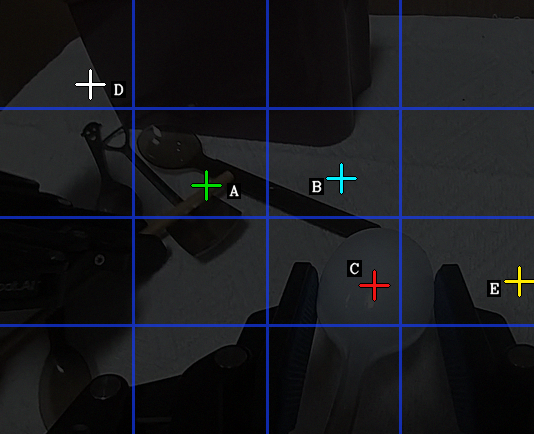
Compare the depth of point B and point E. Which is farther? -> Point B, by depth.
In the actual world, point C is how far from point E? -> I get 73 millimeters.
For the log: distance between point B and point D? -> About 275 millimeters apart.
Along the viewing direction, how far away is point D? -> Looks like 364 millimeters.
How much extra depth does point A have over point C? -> The gap is 97 millimeters.
